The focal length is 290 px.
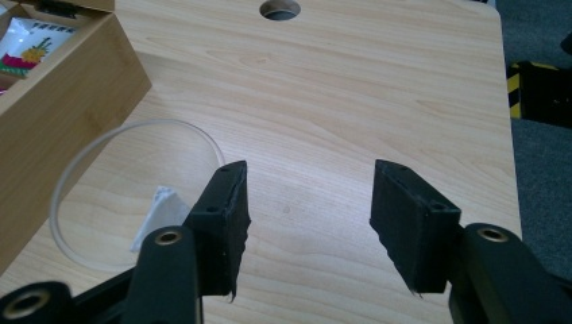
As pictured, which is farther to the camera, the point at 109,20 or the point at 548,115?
the point at 548,115

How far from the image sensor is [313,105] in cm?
26.8

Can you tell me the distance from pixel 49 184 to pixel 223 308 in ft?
0.50

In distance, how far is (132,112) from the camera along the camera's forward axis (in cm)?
26.7

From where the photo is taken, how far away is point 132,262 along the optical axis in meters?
0.20

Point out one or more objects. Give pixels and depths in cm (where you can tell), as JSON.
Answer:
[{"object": "tea bag", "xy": [159, 213]}, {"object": "glass", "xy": [88, 153]}, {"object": "box wall", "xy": [61, 87], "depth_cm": 19.7}]

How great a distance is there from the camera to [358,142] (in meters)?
0.25

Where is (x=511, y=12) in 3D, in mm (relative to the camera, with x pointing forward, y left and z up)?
(1398, -1092, 722)

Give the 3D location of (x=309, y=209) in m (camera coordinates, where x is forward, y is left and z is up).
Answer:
(0.215, -0.018, -0.034)

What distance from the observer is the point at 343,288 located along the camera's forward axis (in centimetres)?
18.7

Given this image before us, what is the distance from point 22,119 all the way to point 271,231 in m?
0.17

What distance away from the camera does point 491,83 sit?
0.915 feet

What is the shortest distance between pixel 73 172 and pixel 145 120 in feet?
0.23

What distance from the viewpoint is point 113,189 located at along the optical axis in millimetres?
225

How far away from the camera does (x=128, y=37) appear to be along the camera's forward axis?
1.068ft

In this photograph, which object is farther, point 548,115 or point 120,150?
point 548,115

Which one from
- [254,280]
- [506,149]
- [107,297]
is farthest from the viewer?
[506,149]

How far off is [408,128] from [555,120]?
1.17 metres
